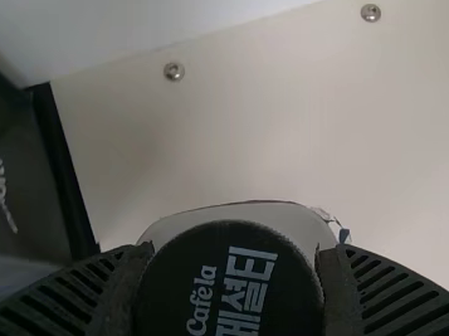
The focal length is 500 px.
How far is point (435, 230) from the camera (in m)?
0.299
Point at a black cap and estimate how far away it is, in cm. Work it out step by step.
Pixel: (229, 301)
Edges: (136, 317), (321, 317)
Span in the image = 321 - 136 = 185 px
True span ~ 3.5 cm
Depth = focal length * true span / span in the image = 500 * 3.5 / 185 = 9.5 cm
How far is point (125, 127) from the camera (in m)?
0.311
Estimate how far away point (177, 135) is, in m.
0.310
